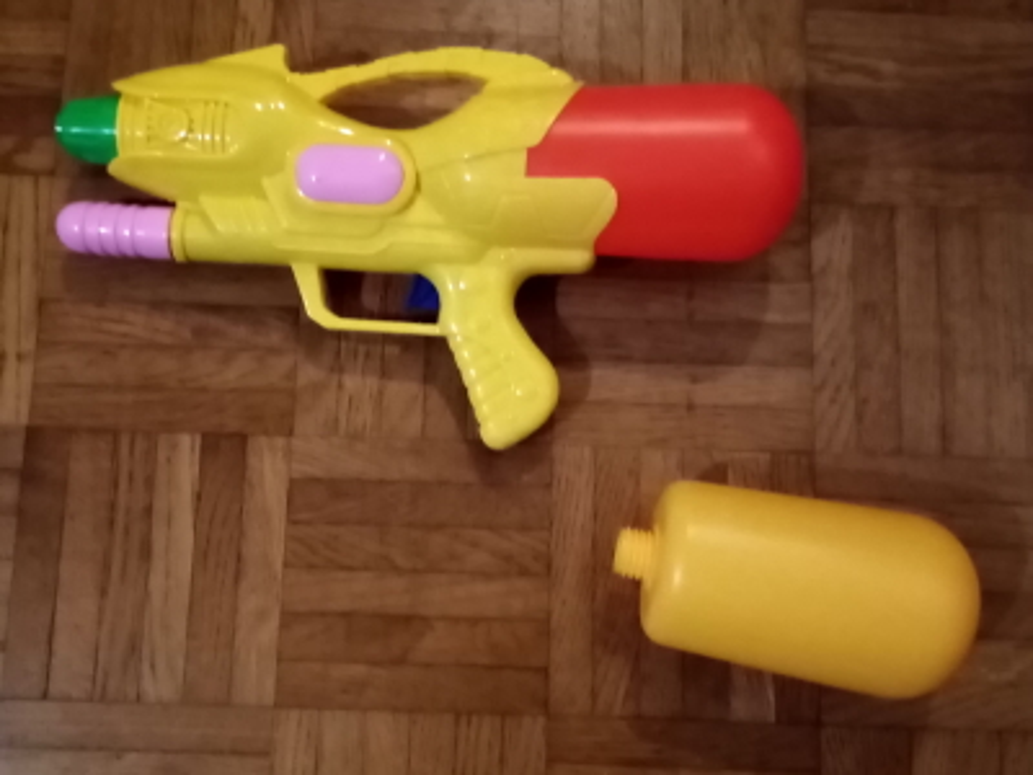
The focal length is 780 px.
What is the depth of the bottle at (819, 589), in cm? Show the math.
Edges: (616, 545), (978, 623)
True size ≈ 18.2 cm
Size in pixels = √((978 - 616)² + (623 - 545)²) = 370 px
Distance from the camera = focal length × true size / size in pixels = 780 × 18.2 / 370 = 38.4 cm
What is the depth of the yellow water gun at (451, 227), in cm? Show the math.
Edges: (55, 121), (783, 227)
True size ≈ 37.3 cm
Size in pixels = √((783 - 55)² + (227 - 121)²) = 736 px
Distance from the camera = focal length × true size / size in pixels = 780 × 37.3 / 736 = 39.5 cm
